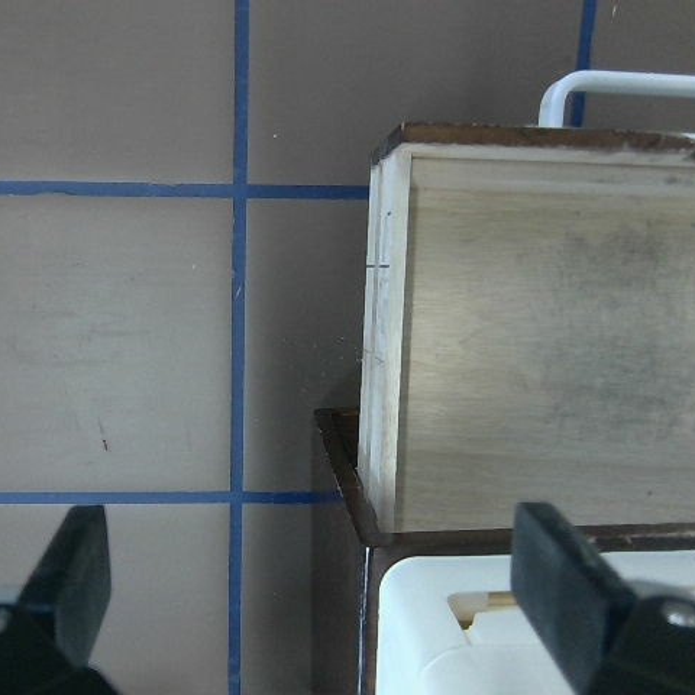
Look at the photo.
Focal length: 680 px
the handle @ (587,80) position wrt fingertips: 14.6 cm right, 13.1 cm up, 21.3 cm forward
